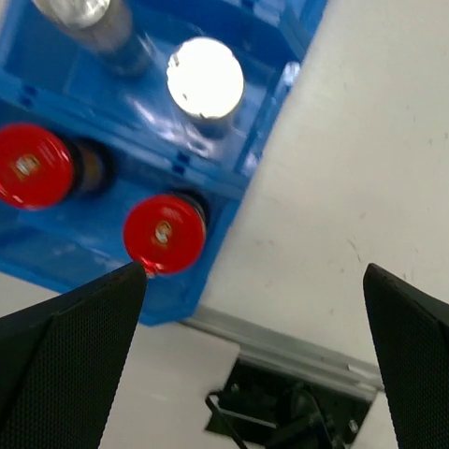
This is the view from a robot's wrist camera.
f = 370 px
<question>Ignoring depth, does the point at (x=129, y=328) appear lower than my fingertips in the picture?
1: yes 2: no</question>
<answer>1: yes</answer>
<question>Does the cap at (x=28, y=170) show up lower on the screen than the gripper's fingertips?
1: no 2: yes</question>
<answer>1: no</answer>
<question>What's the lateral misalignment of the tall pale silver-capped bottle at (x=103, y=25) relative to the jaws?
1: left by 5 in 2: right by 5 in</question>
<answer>1: left by 5 in</answer>
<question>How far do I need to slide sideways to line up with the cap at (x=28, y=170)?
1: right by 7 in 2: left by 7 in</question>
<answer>2: left by 7 in</answer>
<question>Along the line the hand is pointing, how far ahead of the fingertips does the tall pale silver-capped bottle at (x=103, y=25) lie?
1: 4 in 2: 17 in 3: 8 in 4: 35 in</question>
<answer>3: 8 in</answer>
